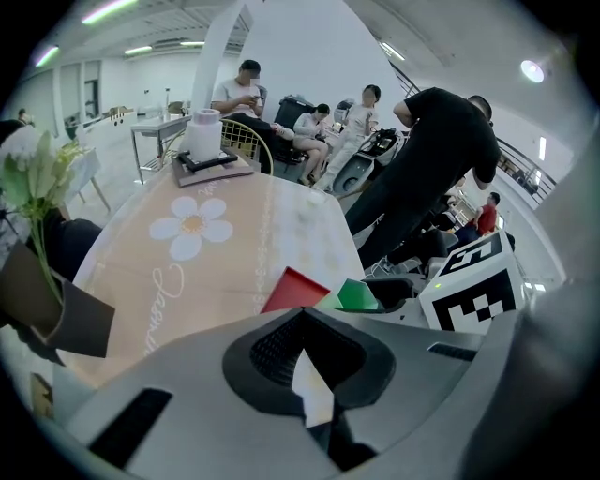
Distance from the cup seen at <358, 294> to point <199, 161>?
~48.2 cm
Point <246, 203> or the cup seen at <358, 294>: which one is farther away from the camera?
point <246, 203>
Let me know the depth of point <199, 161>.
~31.1 cm
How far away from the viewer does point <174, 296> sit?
~16.4 cm
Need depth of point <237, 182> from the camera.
~38.2 cm
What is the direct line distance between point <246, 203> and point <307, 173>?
~180.7 cm
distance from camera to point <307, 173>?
~191.6 cm
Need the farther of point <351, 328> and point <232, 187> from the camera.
point <232, 187>
